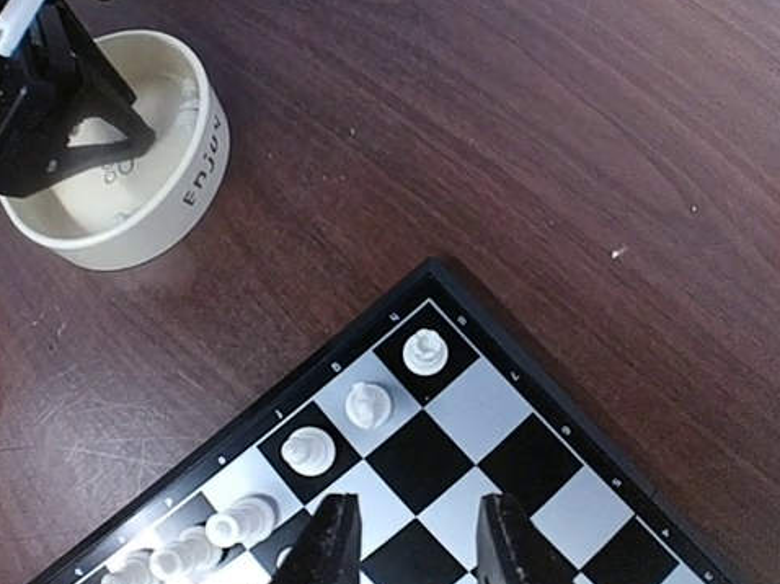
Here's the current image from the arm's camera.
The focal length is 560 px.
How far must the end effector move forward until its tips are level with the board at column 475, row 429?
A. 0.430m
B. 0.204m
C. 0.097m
C. 0.097m
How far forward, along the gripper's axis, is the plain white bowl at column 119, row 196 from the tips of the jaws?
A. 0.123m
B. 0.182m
B. 0.182m
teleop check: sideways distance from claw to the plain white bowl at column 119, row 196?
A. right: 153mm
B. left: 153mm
B. left: 153mm
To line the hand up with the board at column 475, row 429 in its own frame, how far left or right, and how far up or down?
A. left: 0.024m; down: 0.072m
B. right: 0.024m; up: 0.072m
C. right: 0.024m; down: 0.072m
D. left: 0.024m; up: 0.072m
C. right: 0.024m; down: 0.072m
